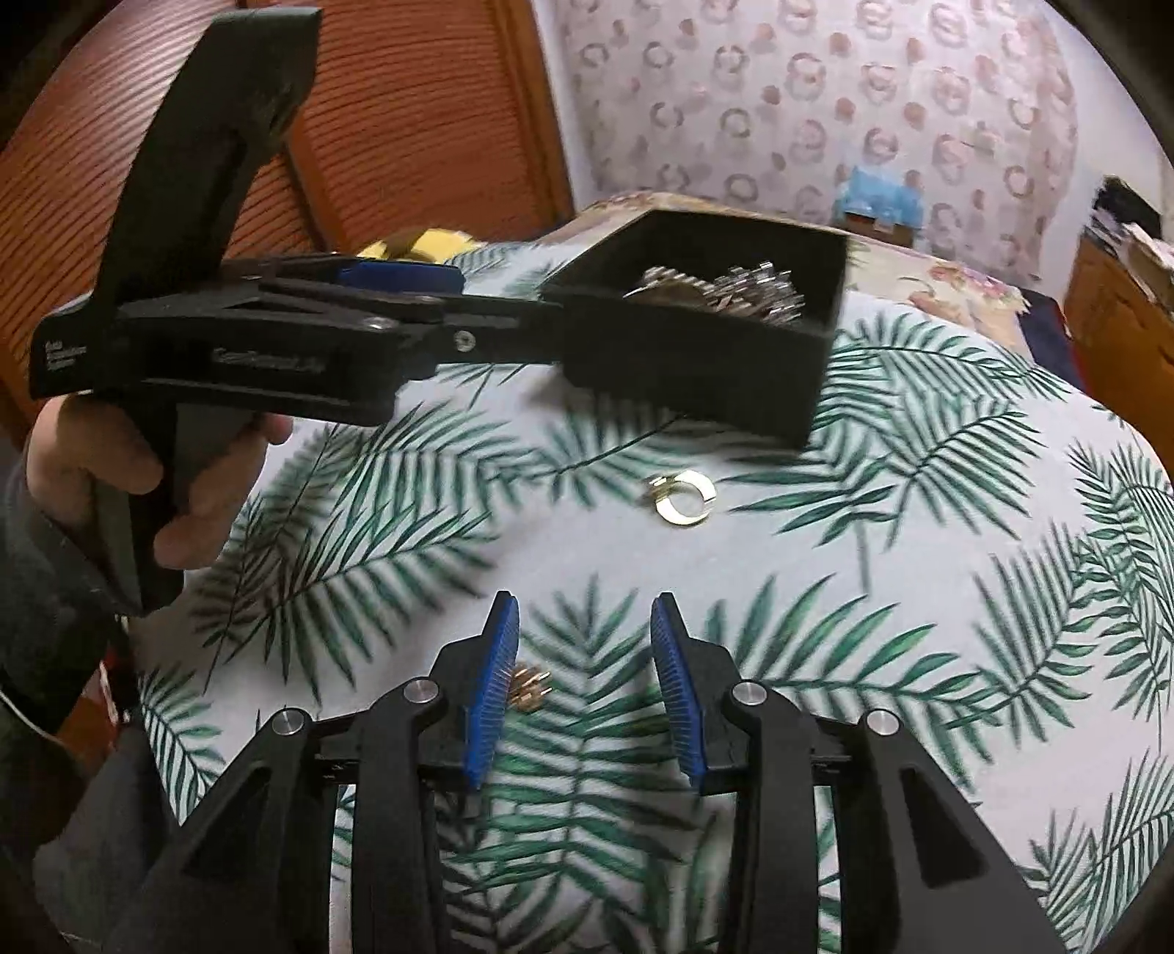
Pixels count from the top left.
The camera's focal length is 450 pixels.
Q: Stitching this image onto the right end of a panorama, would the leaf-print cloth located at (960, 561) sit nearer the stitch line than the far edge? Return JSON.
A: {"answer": "no"}
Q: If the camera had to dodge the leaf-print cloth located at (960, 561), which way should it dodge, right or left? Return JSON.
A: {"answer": "left"}
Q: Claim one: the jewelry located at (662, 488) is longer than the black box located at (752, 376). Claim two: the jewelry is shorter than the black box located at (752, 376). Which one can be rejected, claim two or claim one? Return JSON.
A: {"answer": "claim one"}
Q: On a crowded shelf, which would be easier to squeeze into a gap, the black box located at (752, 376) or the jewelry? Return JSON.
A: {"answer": "the jewelry"}
